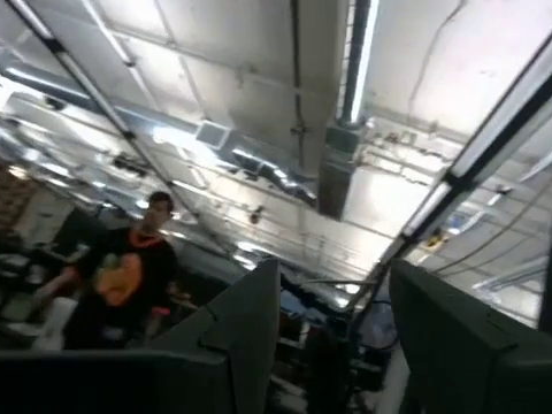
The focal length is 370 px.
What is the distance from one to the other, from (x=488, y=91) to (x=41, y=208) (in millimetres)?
5413

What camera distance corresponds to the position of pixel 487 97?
1662 millimetres

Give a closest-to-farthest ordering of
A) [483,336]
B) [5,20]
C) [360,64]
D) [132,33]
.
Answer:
[483,336]
[360,64]
[132,33]
[5,20]

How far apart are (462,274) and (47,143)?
4.883 meters

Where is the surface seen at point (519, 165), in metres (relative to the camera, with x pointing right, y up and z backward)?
(1.364, 0.236, -1.985)

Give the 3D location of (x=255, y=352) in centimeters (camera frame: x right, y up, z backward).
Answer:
(-0.4, -2.9, -7.4)

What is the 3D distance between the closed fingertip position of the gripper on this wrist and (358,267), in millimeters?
4257

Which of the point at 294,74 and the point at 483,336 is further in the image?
the point at 294,74

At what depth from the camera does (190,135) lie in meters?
3.145

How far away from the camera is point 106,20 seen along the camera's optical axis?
241.4cm

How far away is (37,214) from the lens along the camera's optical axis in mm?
5097

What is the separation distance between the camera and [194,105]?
2828mm

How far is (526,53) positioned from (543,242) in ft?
5.356

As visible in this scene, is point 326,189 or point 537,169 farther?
point 326,189

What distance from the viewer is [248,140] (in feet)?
9.877

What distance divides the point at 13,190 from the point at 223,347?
6033 millimetres

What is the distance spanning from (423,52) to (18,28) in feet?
10.382

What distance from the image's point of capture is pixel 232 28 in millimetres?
1993

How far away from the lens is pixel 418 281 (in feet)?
0.283

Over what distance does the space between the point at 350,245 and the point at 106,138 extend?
277.6 centimetres

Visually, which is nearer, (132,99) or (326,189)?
(326,189)

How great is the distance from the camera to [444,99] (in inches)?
70.24

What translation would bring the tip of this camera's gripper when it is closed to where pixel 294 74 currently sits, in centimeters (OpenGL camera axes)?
(9.1, 76.2, -197.5)

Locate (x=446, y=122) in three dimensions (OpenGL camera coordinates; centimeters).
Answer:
(90.1, 44.5, -190.1)

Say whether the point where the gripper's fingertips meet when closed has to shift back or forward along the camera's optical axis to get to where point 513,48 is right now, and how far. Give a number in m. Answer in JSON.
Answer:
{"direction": "forward", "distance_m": 1.304}

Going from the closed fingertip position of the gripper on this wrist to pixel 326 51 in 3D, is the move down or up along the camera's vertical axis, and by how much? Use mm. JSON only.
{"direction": "up", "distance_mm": 803}

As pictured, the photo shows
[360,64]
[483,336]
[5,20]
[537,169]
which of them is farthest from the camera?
[5,20]
